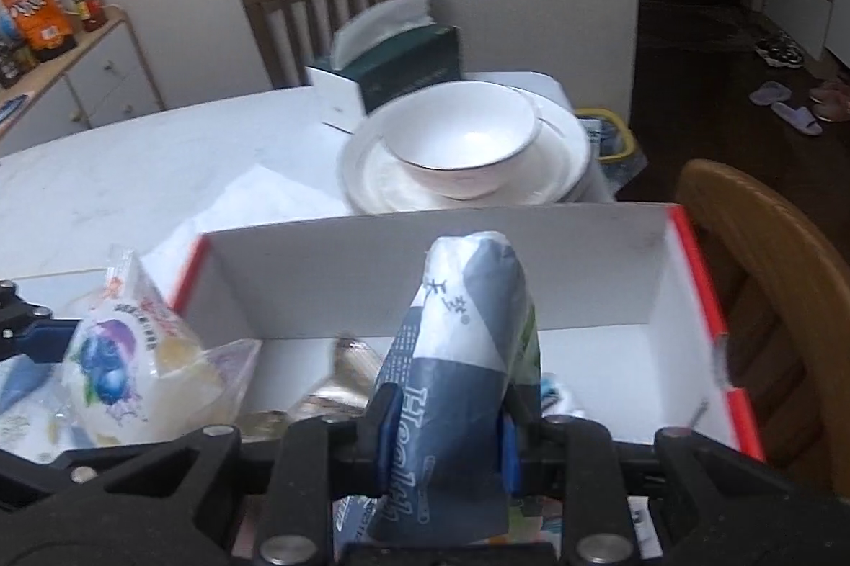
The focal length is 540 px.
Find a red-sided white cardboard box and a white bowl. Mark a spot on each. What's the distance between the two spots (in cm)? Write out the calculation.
Red-sided white cardboard box: pixel (631, 325), depth ≈ 35.0 cm
White bowl: pixel (458, 137), depth ≈ 41.7 cm
Gap across the image ≈ 18.4 cm
Depth gap = 41.7 - 35.0 = 6.7 cm
Total distance = √(gap across the image² + depth gap²) = √(18.4² + 6.7²) = 19.6 cm
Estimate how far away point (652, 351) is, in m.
0.332
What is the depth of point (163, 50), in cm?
121.6
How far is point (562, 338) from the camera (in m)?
0.351
